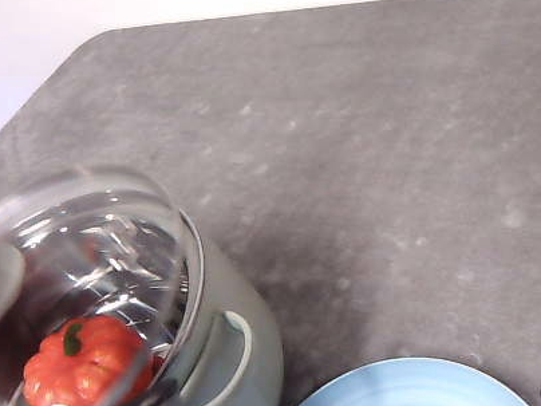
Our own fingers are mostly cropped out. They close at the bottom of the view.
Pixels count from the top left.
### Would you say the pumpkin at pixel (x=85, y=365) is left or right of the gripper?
left

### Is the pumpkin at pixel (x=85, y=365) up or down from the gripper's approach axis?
down

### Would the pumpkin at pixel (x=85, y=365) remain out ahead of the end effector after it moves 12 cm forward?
yep

